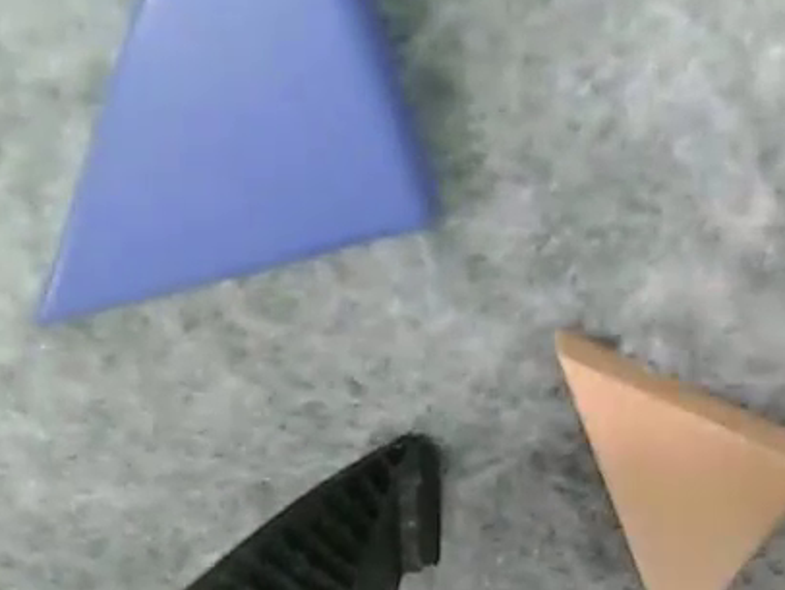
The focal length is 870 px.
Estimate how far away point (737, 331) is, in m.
0.106
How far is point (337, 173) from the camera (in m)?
0.089
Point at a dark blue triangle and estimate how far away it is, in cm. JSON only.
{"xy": [232, 107], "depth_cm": 8.7}
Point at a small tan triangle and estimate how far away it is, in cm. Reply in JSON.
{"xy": [687, 474], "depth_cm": 10.4}
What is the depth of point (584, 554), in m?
0.123
